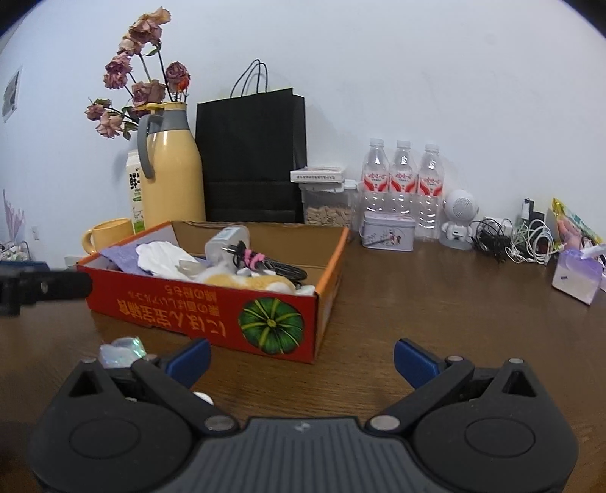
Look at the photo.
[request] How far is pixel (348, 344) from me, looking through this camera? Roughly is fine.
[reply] 11 in
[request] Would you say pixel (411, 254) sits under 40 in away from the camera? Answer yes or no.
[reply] yes
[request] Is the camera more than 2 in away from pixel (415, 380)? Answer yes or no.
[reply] yes
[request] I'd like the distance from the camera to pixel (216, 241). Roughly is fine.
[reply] 15 in
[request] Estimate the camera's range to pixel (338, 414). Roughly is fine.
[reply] 7 in
